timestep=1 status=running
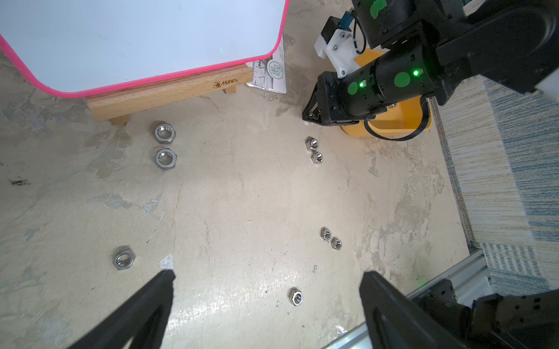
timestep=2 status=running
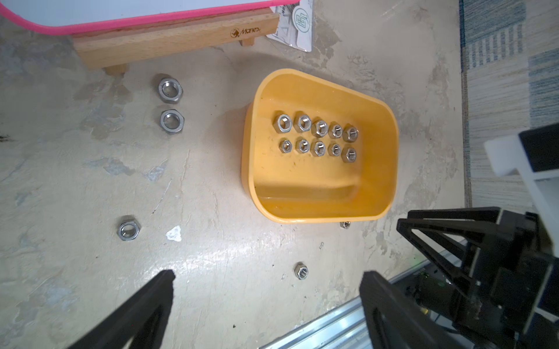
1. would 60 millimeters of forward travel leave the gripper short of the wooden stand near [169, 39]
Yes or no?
yes
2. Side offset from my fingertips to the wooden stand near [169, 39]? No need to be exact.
left by 90 millimeters
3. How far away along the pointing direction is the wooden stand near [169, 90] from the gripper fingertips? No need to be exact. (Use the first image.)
170 millimeters
